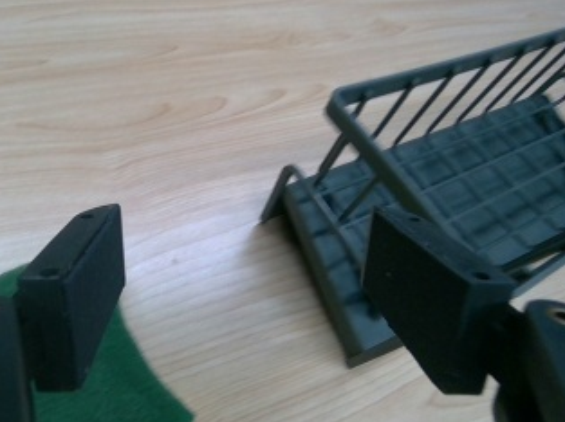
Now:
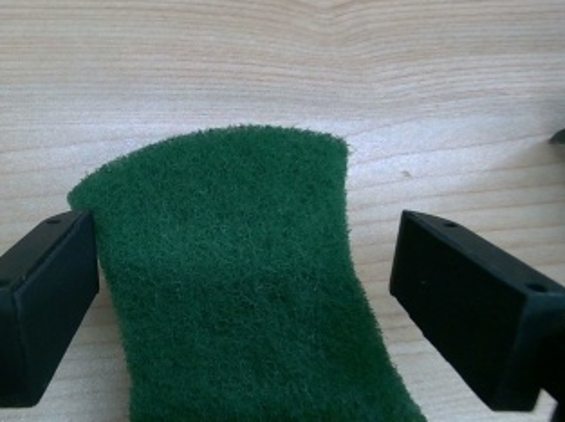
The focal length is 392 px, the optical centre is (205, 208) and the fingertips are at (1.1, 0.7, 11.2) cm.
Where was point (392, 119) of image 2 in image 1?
[163, 229]
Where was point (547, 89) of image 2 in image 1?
[256, 193]
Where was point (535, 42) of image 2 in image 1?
[245, 167]
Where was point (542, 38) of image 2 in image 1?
[248, 164]
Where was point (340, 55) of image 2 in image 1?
[124, 196]
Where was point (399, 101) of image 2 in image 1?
[166, 217]
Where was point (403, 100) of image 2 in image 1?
[168, 215]
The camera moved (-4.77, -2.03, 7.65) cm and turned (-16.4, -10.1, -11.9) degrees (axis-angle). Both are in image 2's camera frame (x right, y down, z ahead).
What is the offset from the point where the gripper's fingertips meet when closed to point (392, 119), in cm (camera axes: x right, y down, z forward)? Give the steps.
Match in image 1: (163, 229)
Lens distortion: small
With the camera's turn undone = (163, 229) rotated by (16.4, 10.1, 11.9) degrees = (241, 114)
Parallax in x = 241 - 392 = -151 px
Pixels from centre = 241 - 205 = 36 px
Depth = (focal length × move right - pixels from centre × move ahead) / parallax = (392 × (-4.77) - 36 × 7.65) / (-151) = (-1869.84 - 275.4) / (-151) = -2145.24 / (-151) = 14.2 cm
Right of the camera = (x - centre x) × depth / focal length = (392 - 205) × 14.2 / 392 = 6.8 cm
Down from the camera = (y - centre y) × depth / focal length = (119 - 208) × 14.2 / 392 = -3.2 cm
Offset = (right, down, depth) - fingertips = (6.8, -3.2, 14.2) - (1.1, 0.7, 11.2) = (5.7, -3.9, 3.0) cm
Is that point where the fingertips would close? no
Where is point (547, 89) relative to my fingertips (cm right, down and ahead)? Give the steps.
Match in image 1: (256, 193)
Lens distortion: small
With the camera's turn undone = (256, 193) rotated by (16.4, 10.1, 11.9) degrees = (348, 93)
Parallax in x = 348 - 547 = -199 px
Pixels from centre = 348 - 205 = 143 px
Depth = (focal length × move right - pixels from centre × move ahead) / parallax = (392 × (-4.77) - 143 × 7.65) / (-199) = (-1869.84 - 1093.95) / (-199) = -2963.79 / (-199) = 14.9 cm
Right of the camera = (x - centre x) × depth / focal length = (547 - 205) × 14.9 / 392 = 13.0 cm
Down from the camera = (y - centre y) × depth / focal length = (89 - 208) × 14.9 / 392 = -4.5 cm
Offset = (right, down, depth) - fingertips = (13.0, -4.5, 14.9) - (1.1, 0.7, 11.2) = (11.9, -5.2, 3.7) cm
Is that point where the fingertips would close? no
